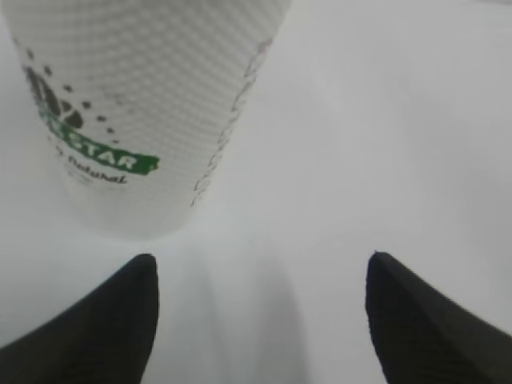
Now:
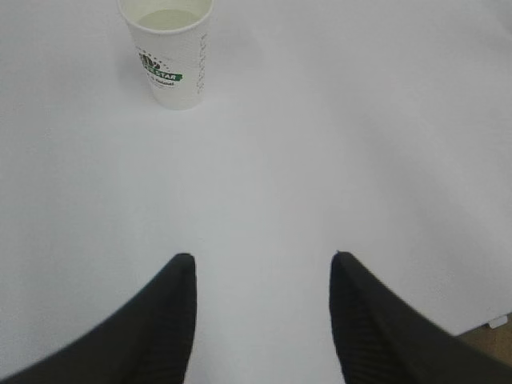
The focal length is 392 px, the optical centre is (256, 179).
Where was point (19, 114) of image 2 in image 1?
out of view
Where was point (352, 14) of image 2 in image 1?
[481, 95]
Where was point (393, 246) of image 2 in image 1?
out of view
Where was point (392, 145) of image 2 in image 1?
out of view
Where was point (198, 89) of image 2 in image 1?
[193, 197]
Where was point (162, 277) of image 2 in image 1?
on the gripper
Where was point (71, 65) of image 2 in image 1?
out of view
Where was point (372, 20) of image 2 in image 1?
out of view
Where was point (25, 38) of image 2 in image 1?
out of view
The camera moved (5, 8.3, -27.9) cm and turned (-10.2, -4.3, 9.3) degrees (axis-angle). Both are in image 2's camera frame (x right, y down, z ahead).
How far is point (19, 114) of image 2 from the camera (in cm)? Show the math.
In image 1: out of view, so can't triangulate
Depth by eye ≈ 43.6 cm
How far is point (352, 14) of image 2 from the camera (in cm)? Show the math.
In image 1: (481, 95)
Lens distortion: small
Without the rotation = (481, 95) rotated by (10.2, 4.3, -9.3) degrees = (514, -31)
Parallax in x = 514 − 352 = 162 px
Pixels from centre = 514 − 256 = 258 px
Depth = (focal length × move right − pixels from centre × move ahead) / parallax = (392 × 5 − 258 × (-27.9)) / 162 = (1960 − (-7198.2)) / 162 = 9158.2 / 162 = 56.5 cm
